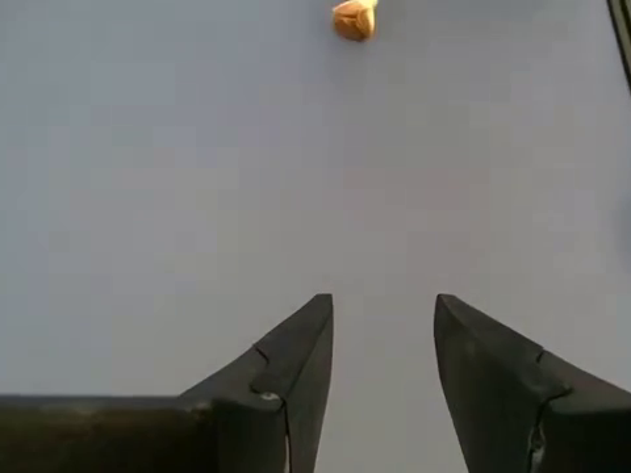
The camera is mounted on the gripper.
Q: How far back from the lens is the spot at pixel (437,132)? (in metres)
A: 0.274 m
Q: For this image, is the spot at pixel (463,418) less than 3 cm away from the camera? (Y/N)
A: N
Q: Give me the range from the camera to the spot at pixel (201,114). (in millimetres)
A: 265 mm
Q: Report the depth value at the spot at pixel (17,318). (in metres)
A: 0.232 m
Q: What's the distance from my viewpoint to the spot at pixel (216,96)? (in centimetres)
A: 26.9 cm
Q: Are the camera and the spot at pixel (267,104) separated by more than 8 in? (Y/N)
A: Y
